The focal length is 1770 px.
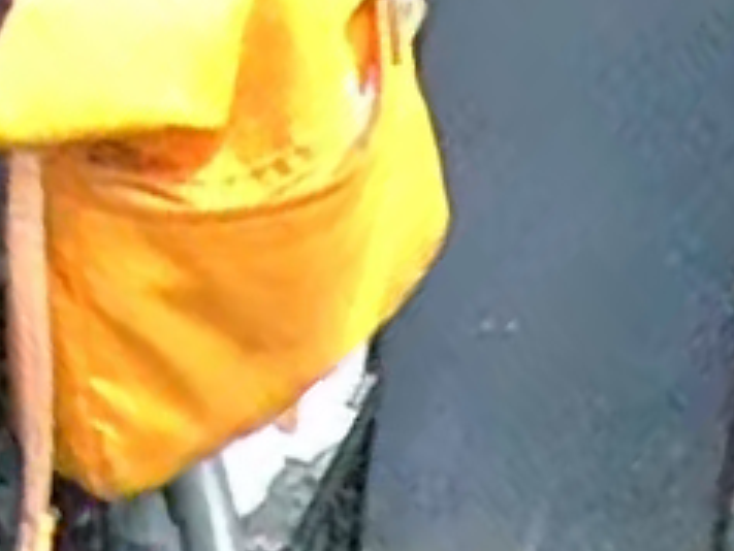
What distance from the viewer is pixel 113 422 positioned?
0.573 meters

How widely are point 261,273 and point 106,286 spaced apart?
0.180 feet

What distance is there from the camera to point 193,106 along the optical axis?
0.543 meters

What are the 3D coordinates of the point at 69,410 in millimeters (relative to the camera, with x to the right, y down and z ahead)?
(-95, 43, 563)

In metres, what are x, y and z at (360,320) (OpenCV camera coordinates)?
(-0.002, 0.016, 0.637)

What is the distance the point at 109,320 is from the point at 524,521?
88.30 inches

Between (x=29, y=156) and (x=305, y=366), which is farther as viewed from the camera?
(x=305, y=366)

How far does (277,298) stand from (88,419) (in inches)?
2.89

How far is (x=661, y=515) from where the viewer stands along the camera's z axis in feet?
9.170

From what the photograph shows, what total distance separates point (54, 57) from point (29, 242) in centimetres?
7.0

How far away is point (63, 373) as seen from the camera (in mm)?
556

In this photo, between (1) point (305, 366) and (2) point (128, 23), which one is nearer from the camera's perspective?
(2) point (128, 23)

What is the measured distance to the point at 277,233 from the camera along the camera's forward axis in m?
0.574

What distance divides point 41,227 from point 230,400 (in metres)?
0.092

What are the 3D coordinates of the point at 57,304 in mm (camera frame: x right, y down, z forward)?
(-96, 9, 547)

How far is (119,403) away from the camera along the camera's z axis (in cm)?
56.7

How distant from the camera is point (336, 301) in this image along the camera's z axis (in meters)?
0.606

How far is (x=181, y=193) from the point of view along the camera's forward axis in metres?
0.552

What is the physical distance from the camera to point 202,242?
561 mm
